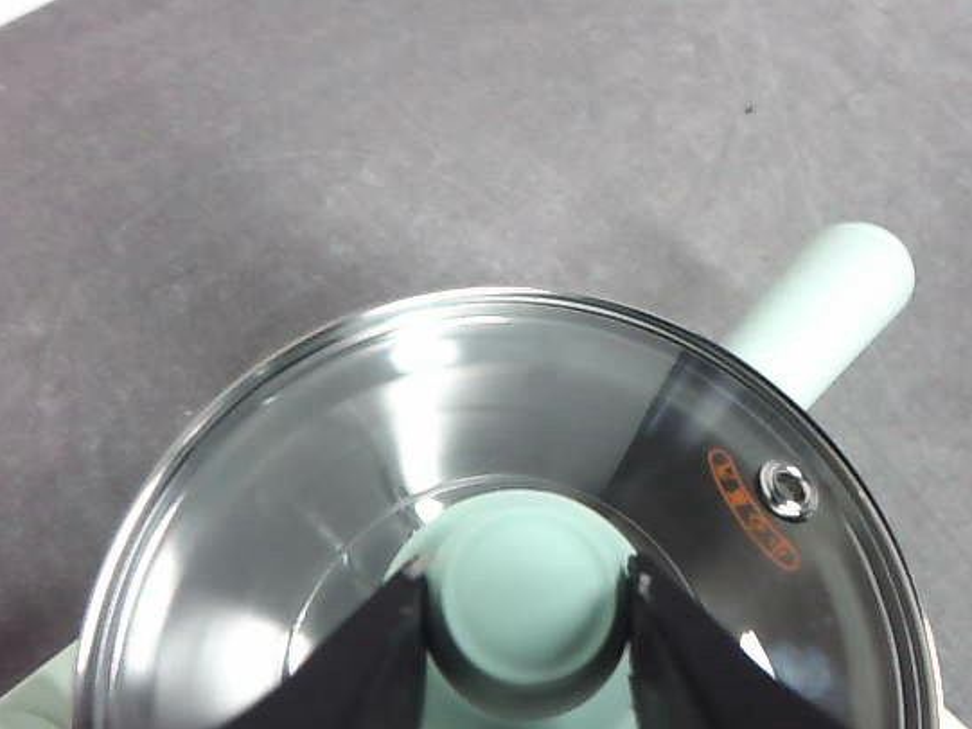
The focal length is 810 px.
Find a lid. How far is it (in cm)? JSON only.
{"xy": [618, 437], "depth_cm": 18.8}
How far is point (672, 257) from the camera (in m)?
0.369
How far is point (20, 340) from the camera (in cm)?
33.4
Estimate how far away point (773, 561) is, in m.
0.173
